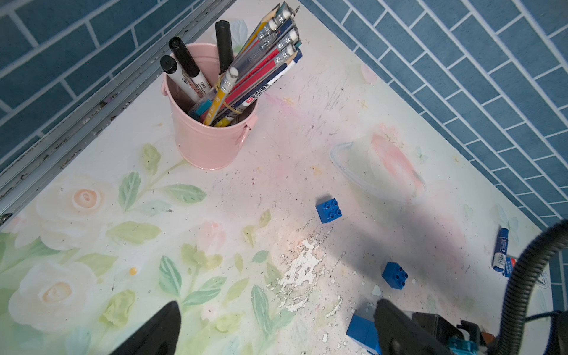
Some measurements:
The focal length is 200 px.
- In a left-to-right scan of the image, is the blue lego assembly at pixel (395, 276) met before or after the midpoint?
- After
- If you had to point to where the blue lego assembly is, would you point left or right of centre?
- Right
